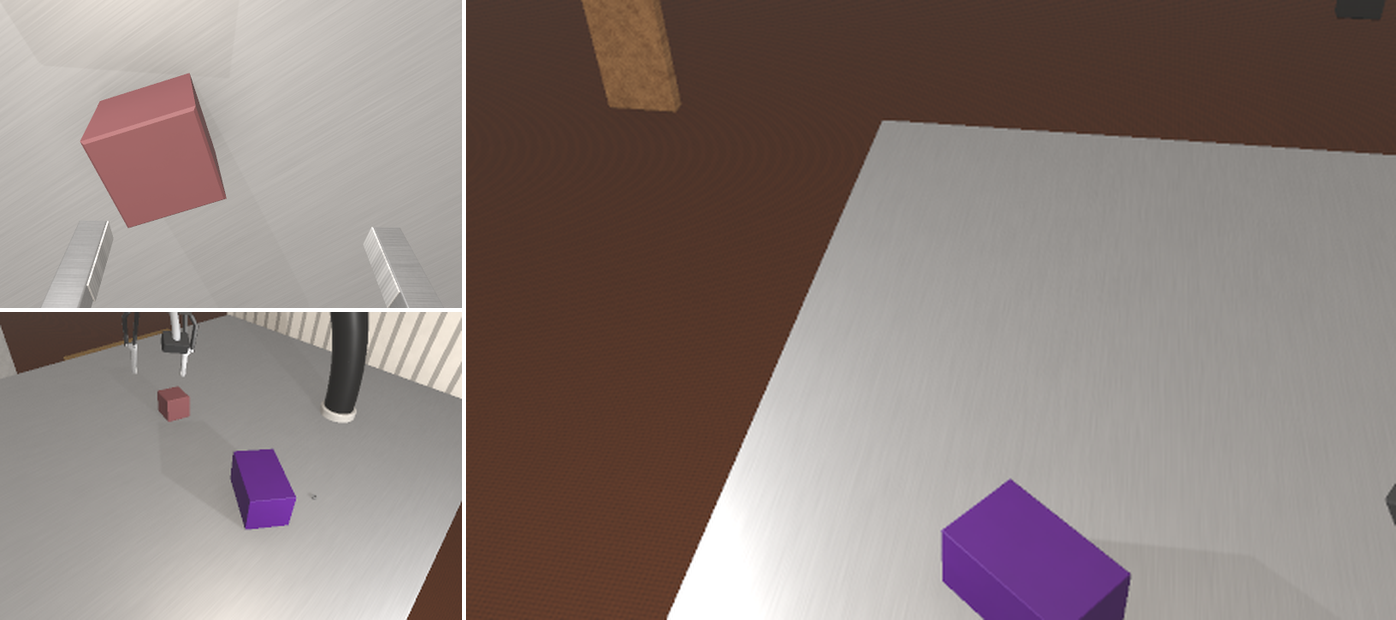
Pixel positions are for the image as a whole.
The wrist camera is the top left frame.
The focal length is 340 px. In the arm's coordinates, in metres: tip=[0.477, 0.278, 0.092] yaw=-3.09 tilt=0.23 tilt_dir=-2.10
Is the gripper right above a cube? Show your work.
Cube: at (154, 151)
Going straight down, the gripper lands at: (209, 116)
Error right in the image ≈ -0.032 m
Error up in the image ≈ 0.007 m, ignoring height (the point only appears below the landing spot because of the viewpoint)
Image right, in the arm's axes = (cos(yaw), sin(yaw)) = (cos(-3.09), sin(-3.09)) = (-0.999, -0.052)
Image up, in the arm's axes = (-sin(yaw), cos(yaw)) = (0.052, -0.999)
Move = error right × image right + error up × image up = -0.032 × (-0.999, -0.052) + 0.007 × (0.052, -0.999) = (0.032, -0.005) m
New position = tip + move = (0.477, 0.278) + (0.032, -0.005) = (0.509, 0.273) m
Distance to move = √(0.032² + (-0.005)²) = 0.032 m
Lined up (within 0.02 m)? 0.032 ≥ 0.02, so no
